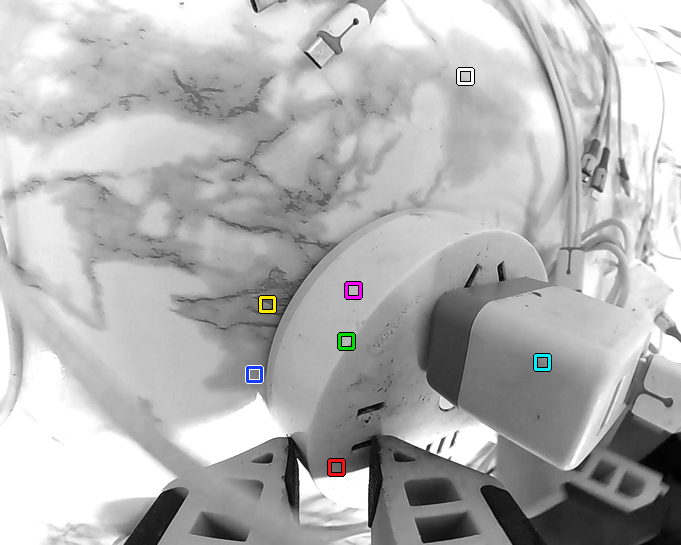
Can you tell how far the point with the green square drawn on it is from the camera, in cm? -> 7.5 centimeters
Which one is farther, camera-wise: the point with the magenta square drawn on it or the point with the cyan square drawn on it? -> The point with the magenta square drawn on it
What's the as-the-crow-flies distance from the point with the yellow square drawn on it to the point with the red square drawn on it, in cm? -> 4.8 centimeters
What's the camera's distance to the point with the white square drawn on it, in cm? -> 10.1 centimeters
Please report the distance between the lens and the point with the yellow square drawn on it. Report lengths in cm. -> 9.4 centimeters
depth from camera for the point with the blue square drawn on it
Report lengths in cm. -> 9.8 centimeters
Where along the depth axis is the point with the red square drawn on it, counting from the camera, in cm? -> 8.6 centimeters
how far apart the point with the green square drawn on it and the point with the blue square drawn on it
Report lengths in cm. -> 3.7 centimeters
